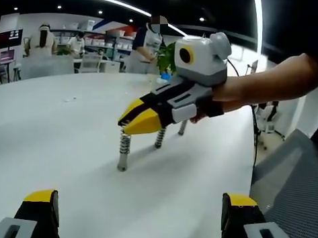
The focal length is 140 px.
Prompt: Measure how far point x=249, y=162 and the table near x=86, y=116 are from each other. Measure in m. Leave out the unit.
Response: 0.475

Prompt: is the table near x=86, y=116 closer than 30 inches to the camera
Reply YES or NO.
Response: YES.

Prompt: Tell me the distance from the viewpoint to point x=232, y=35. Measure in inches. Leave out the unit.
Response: 160.3

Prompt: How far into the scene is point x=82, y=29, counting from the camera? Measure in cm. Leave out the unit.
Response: 344.4

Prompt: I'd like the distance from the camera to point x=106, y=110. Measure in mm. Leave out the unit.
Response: 422

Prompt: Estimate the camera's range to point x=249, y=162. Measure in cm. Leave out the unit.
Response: 33.0

